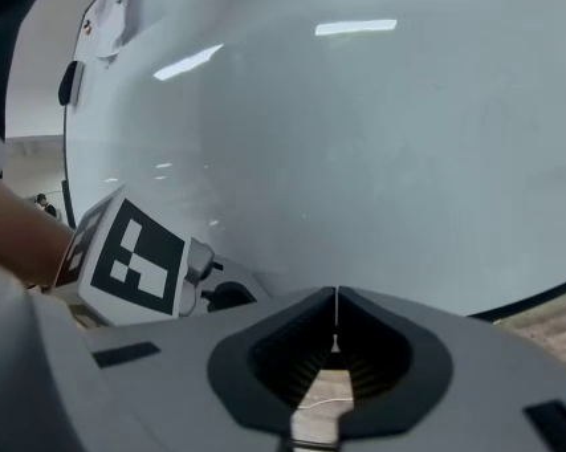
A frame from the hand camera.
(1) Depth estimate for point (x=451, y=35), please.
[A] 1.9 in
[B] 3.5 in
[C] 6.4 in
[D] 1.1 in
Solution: B
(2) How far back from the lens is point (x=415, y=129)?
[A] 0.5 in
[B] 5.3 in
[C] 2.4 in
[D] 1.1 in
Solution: B
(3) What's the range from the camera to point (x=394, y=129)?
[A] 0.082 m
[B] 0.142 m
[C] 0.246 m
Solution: B
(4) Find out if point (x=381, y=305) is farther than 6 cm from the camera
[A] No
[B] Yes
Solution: B
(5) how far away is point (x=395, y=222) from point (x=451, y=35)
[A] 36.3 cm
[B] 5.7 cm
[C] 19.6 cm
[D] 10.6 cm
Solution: C
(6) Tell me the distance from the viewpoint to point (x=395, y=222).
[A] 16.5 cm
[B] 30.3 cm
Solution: A
